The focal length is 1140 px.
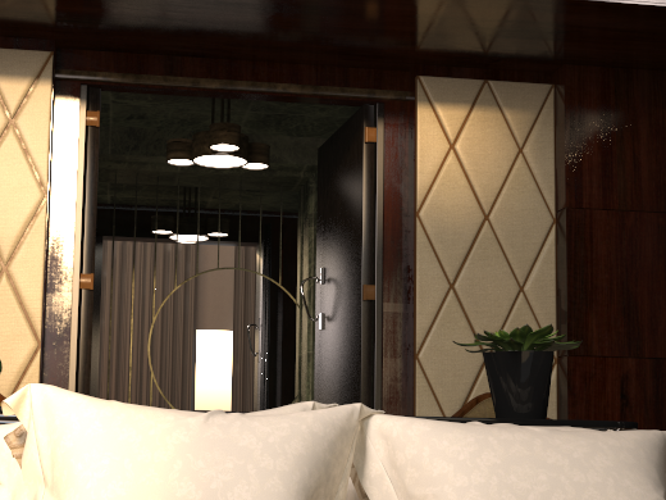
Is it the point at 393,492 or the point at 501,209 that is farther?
the point at 501,209

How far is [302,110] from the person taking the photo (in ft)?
19.2

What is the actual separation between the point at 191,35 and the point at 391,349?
1.51 m

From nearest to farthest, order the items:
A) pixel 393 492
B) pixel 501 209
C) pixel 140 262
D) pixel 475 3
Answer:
1. pixel 393 492
2. pixel 475 3
3. pixel 501 209
4. pixel 140 262

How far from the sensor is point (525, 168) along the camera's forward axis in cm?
484

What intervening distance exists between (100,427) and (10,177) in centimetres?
308

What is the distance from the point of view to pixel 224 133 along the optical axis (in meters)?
5.23

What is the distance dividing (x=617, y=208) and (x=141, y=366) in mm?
2813

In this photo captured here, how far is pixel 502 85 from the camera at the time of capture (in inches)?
192

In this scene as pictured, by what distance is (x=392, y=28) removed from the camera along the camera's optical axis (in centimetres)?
446

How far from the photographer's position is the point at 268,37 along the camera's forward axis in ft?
14.9

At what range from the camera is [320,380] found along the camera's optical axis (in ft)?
17.5

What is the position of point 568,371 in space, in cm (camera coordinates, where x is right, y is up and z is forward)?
(95, -49, 463)

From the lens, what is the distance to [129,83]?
4.70 metres

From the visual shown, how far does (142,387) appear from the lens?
6259mm

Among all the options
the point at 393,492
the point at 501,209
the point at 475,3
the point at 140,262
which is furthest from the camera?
the point at 140,262

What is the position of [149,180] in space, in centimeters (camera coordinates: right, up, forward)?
(-105, 40, 646)

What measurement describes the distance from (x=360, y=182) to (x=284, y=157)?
147 cm

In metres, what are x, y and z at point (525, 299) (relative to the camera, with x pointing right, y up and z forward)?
(0.79, -0.21, 4.75)

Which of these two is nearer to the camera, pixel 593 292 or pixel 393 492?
pixel 393 492

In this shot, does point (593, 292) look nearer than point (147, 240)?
Yes

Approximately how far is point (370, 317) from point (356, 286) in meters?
0.16

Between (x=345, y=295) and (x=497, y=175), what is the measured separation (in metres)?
0.84
